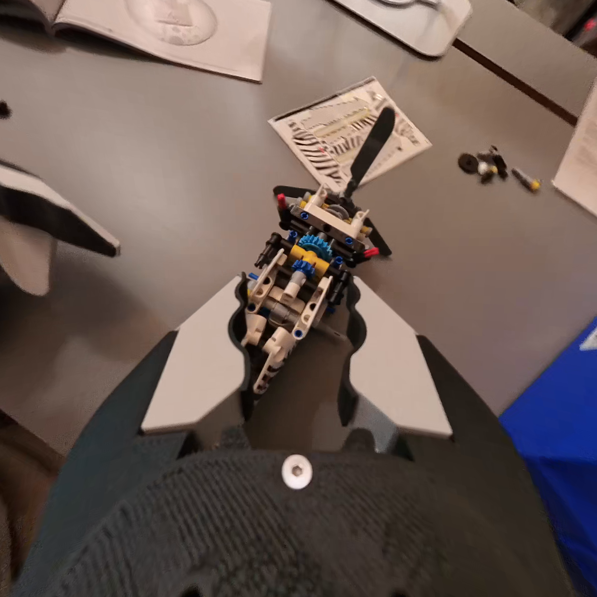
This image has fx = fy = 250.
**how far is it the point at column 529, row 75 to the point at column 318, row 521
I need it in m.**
From the point at column 529, row 75 to the point at column 318, row 521 it is 0.548 metres.

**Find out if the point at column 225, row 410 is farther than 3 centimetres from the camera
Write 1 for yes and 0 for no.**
1

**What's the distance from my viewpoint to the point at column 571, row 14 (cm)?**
Looking through the camera, the point at column 571, row 14 is about 183.9 centimetres away.

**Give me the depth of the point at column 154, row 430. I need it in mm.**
Looking through the camera, the point at column 154, row 430 is about 61 millimetres away.

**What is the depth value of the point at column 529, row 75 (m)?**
In camera coordinates, the point at column 529, row 75 has a depth of 0.340 metres.

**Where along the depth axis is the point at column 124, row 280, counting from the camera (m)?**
The point at column 124, row 280 sits 0.185 metres from the camera.

